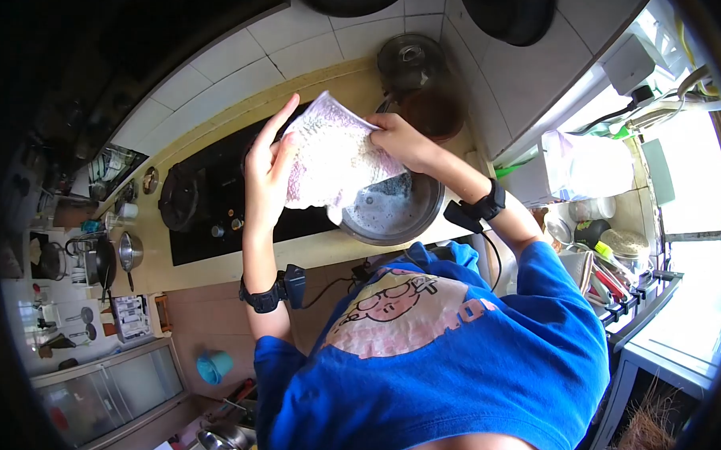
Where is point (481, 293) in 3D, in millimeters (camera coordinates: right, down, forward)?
(139, 79, 249)

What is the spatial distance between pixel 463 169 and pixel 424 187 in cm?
30.0

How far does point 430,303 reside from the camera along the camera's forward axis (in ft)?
0.874

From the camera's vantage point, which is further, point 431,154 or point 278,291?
point 278,291

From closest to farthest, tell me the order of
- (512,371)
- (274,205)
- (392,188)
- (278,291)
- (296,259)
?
(512,371), (274,205), (278,291), (392,188), (296,259)

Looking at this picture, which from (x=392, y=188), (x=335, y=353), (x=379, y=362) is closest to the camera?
(x=379, y=362)

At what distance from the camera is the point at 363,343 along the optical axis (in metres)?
0.247

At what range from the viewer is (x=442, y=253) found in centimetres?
49.9

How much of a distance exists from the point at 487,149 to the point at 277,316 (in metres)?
0.611

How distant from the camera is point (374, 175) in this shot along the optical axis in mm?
381

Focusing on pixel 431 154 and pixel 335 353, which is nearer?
pixel 335 353

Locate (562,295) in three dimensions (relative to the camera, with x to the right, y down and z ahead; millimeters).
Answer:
(216, 75, 187)

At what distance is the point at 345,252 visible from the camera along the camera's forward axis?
0.665 metres

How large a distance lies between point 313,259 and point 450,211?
42.5 cm

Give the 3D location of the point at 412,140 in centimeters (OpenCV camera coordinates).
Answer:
(6.7, -11.2, 30.4)

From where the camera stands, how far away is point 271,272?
31.4cm

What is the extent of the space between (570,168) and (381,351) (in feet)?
1.309

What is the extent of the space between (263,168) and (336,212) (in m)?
0.152

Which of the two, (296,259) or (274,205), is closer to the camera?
(274,205)

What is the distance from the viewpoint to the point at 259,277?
293mm

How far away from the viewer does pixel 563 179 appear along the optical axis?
0.294 meters

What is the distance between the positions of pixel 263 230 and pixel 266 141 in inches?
4.02

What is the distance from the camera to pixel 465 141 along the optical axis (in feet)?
2.039
